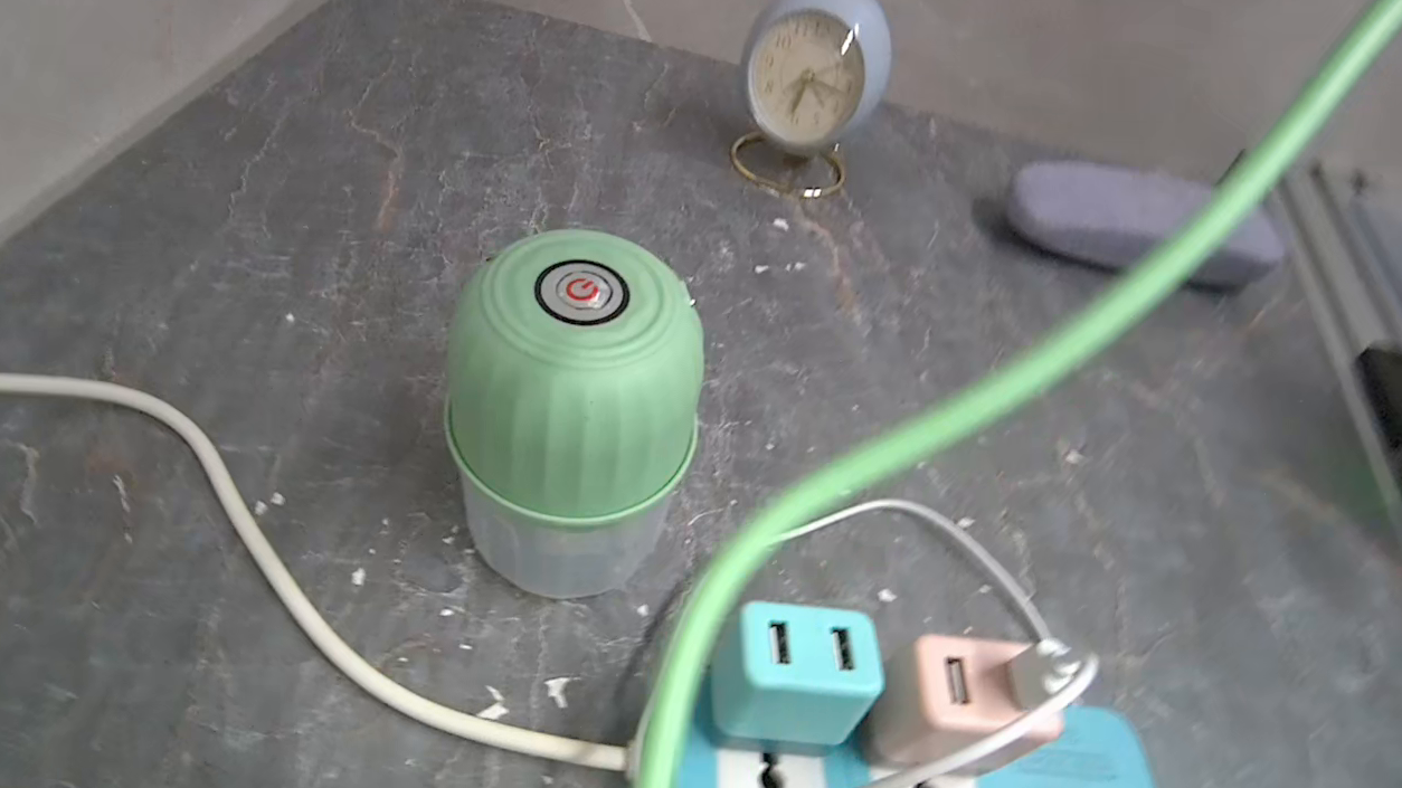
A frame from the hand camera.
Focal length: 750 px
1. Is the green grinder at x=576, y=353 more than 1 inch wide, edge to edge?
Yes.
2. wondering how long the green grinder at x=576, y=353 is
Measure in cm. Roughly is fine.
About 12 centimeters, I think.
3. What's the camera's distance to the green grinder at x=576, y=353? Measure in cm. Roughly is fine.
Its depth is about 22 centimeters.
